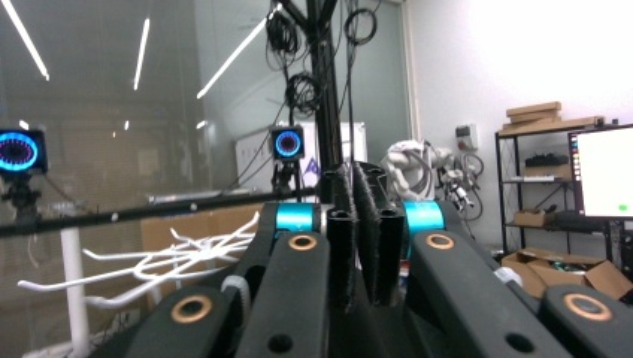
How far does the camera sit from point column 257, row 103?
292.4 cm
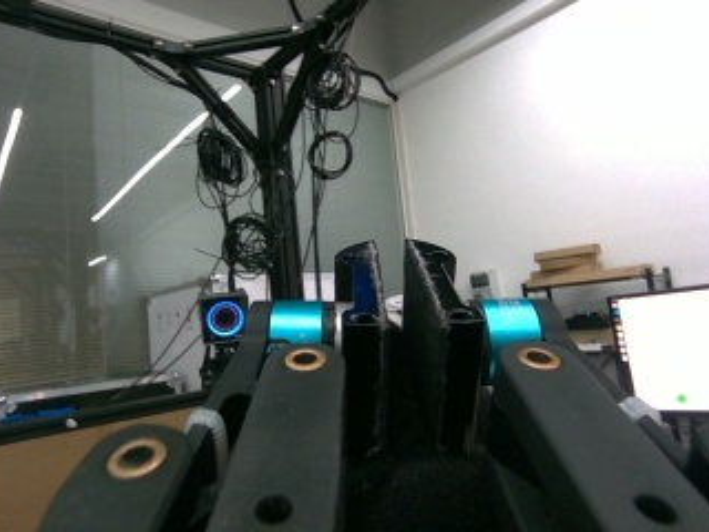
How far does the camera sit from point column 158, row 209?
282.6 cm
